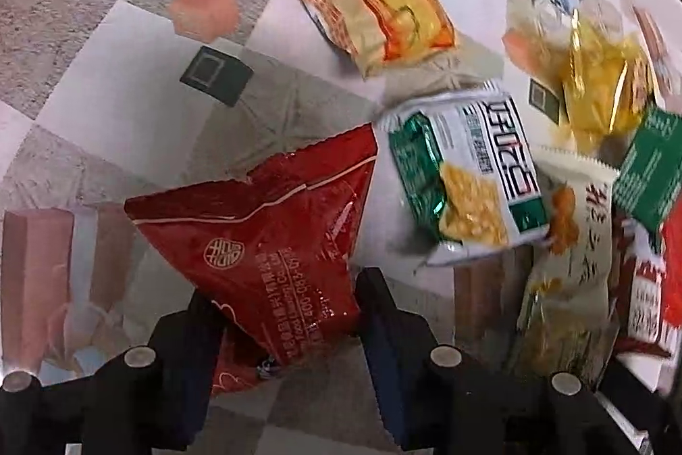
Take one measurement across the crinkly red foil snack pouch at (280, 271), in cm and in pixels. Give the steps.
Physical size ≈ 4.8 cm
Edges: (249, 171), (306, 355)
Size in the image = √((306 - 249)² + (355 - 171)²) = 193 px
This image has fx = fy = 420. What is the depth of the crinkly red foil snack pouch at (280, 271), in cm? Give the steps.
Distance = focal length · physical size / size in the image = 420 · 4.8 / 193 = 10.4 cm
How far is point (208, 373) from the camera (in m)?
0.087
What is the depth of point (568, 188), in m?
0.158
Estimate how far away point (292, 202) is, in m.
0.101
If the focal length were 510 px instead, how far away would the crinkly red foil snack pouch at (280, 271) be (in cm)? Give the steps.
Distance = focal length · physical size / size in the image = 510 · 4.8 / 193 = 12.7 cm
